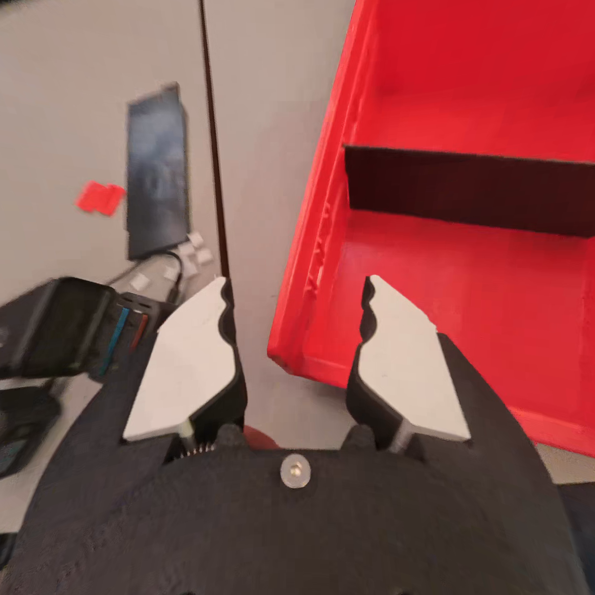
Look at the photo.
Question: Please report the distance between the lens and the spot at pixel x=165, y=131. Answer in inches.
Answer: 11.8 inches

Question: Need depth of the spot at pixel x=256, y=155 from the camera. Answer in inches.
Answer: 10.4 inches

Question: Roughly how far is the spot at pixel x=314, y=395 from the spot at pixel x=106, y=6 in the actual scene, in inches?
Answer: 23.9 inches

